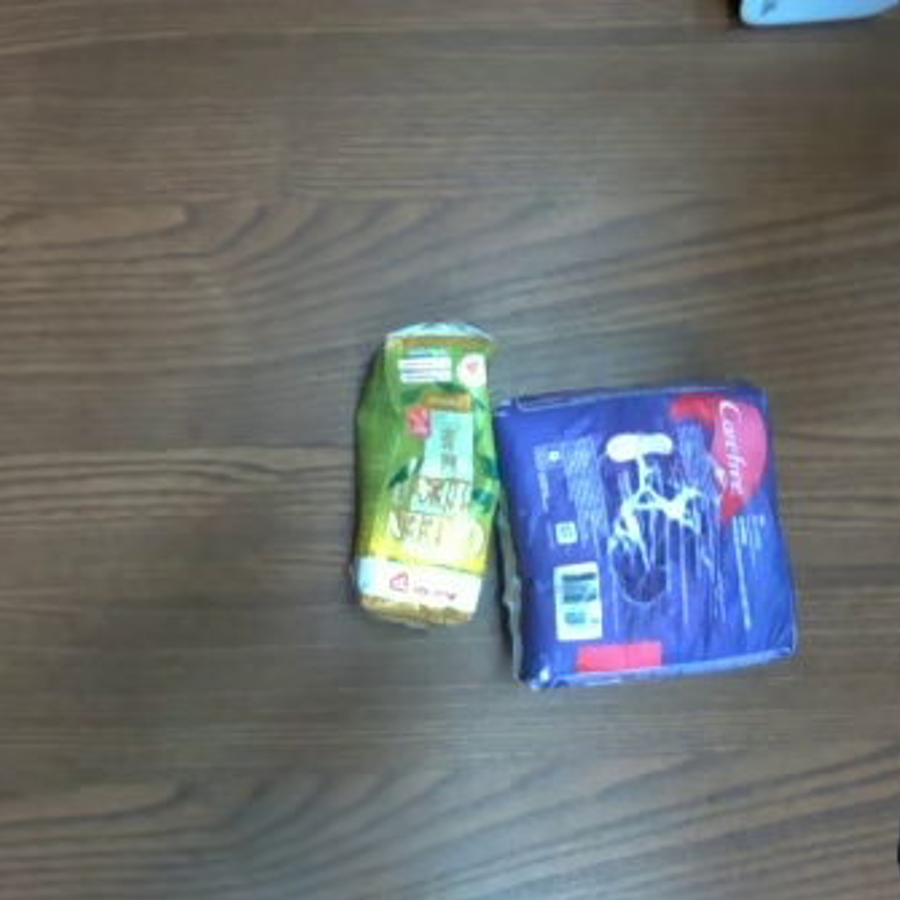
Q1. Does hugging the right side of the frame give more or less clearance from the purple pack than hugging the left side?
A1. less

Q2. Suppose the lens faces north horizontally: is the purple pack more to the east or west of the image centre?
A2. east

